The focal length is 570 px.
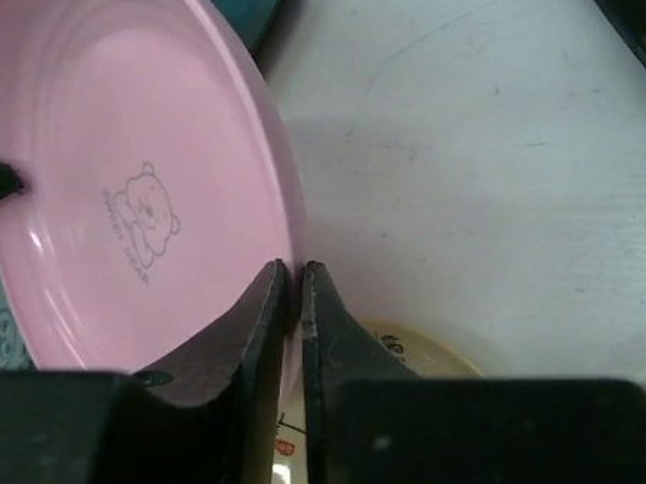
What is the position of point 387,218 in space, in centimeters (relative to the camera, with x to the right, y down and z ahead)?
(3.0, -1.1, 26.6)

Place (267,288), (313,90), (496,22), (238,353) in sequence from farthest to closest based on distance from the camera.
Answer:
1. (313,90)
2. (496,22)
3. (267,288)
4. (238,353)

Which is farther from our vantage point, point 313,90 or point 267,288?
point 313,90

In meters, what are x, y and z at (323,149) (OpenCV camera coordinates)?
(0.000, -0.049, 0.295)

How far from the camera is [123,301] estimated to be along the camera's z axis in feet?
0.778

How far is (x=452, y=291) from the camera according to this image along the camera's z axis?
0.242 m

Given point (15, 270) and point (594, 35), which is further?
point (15, 270)

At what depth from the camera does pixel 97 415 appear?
33 millimetres

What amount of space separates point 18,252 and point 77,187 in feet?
0.175

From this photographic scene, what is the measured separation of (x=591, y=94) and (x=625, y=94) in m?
0.012

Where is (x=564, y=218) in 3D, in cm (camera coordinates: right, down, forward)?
(9.3, -0.9, 21.7)

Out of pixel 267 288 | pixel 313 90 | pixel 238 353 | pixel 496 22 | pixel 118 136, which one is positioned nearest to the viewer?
pixel 238 353

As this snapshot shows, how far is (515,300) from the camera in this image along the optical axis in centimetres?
22.5

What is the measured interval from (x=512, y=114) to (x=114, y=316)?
0.189 meters

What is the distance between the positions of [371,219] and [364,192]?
0.049 feet

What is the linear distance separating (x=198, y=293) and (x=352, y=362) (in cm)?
12.5

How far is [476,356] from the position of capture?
9.13 inches

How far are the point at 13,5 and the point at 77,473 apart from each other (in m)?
0.228

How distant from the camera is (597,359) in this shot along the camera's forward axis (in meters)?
0.204

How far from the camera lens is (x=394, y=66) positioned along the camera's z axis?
27.4cm

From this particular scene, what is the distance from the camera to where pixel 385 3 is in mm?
282

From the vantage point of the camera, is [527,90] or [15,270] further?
[15,270]

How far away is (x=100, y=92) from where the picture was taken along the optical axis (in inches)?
8.50
